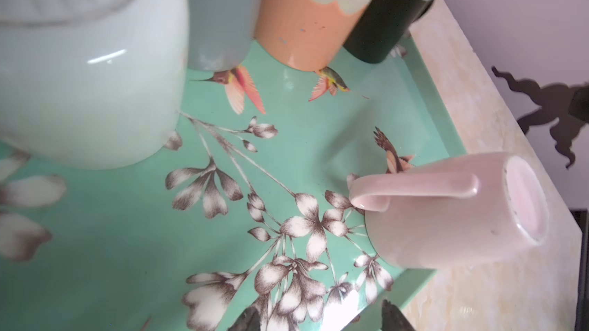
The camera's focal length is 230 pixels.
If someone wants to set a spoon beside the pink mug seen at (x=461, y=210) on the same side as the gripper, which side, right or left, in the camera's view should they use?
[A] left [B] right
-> A
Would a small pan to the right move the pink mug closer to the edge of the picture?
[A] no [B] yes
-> A
